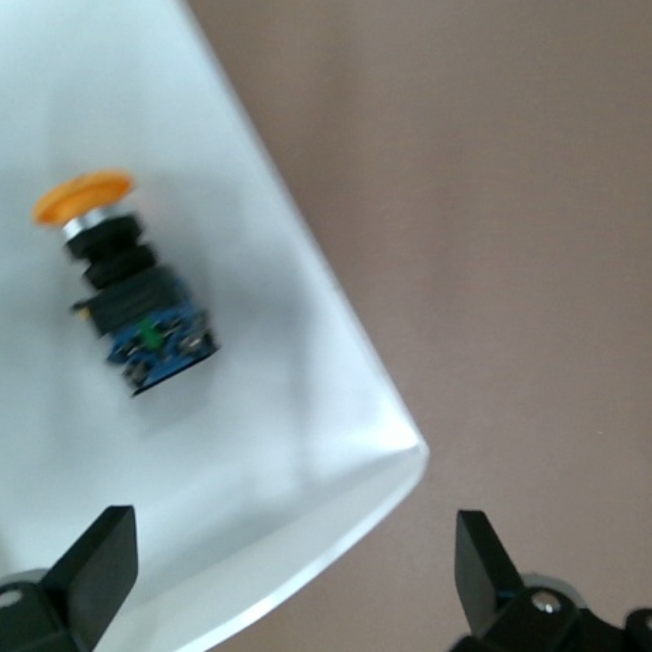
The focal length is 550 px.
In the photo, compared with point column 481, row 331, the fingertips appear lower.
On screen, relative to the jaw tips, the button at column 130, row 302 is higher.
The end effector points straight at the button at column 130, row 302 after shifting 6.6 centimetres left and 6.3 centimetres up.
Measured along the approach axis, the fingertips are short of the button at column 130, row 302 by 4.6 centimetres.
